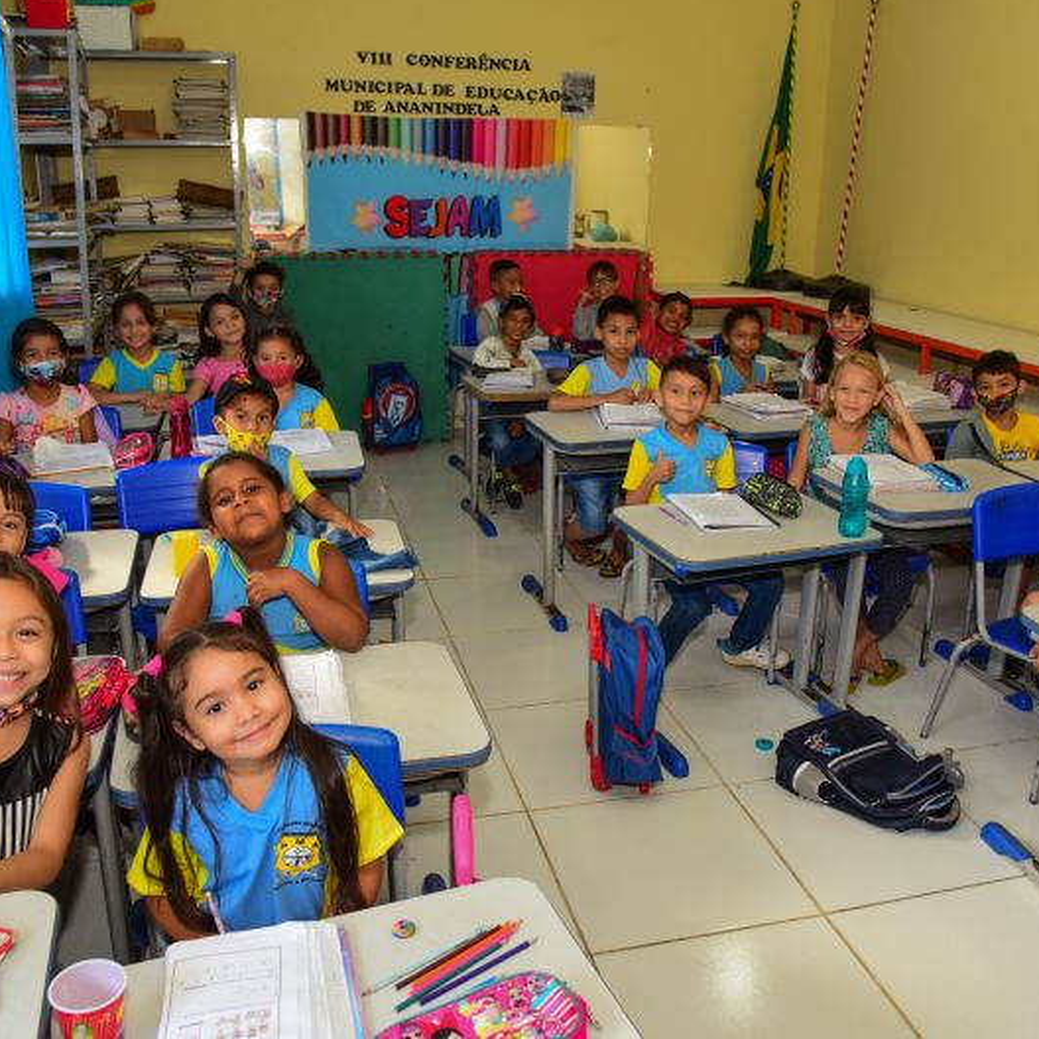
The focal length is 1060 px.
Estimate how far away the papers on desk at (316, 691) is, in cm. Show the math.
Edges: (317, 650), (317, 724)
Actual size ≈ 13.9 cm
Size in pixels = 724 - 650 = 74 px
Distance from the camera = focal length * actual size / size in pixels = 1060 * 13.9 / 74 = 199.1 cm
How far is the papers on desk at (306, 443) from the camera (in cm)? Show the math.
Edges: (271, 442), (332, 442)
Actual size ≈ 22.0 cm
Size in pixels = 332 - 271 = 61 px
Distance from the camera = focal length * actual size / size in pixels = 1060 * 22.0 / 61 = 382.3 cm
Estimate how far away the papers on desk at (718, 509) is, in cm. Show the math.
Edges: (664, 502), (773, 526)
Actual size ≈ 32.7 cm
Size in pixels = sqrt((773 - 664)^2 + (526 - 502)^2) = 112 px
Distance from the camera = focal length * actual size / size in pixels = 1060 * 32.7 / 112 = 309.5 cm
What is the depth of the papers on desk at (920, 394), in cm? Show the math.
Edges: (890, 388), (951, 402)
Actual size ≈ 27.0 cm
Size in pixels = sqrt((951 - 890)^2 + (402 - 388)^2) = 63 px
Distance from the camera = focal length * actual size / size in pixels = 1060 * 27.0 / 63 = 454.3 cm
